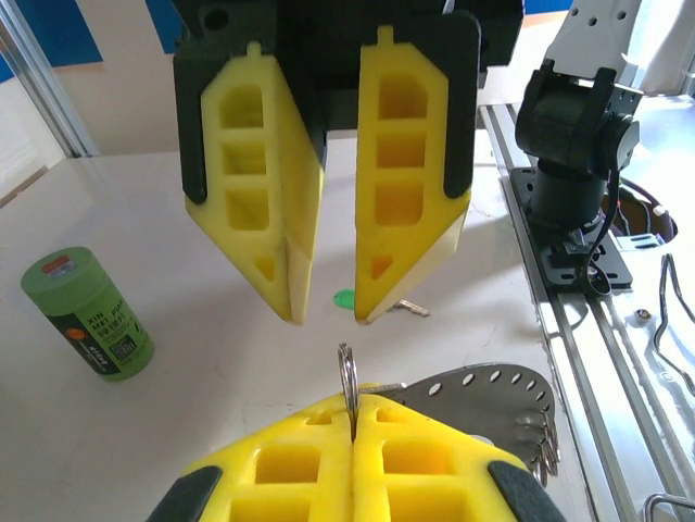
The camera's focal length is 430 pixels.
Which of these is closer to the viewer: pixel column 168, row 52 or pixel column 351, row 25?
pixel column 351, row 25
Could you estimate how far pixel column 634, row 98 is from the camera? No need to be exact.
327 mm
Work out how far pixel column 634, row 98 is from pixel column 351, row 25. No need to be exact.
316 mm
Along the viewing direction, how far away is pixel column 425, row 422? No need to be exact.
77 mm
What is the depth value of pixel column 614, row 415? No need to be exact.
279 mm
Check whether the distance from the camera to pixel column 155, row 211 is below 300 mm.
no
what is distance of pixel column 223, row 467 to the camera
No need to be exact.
65 mm
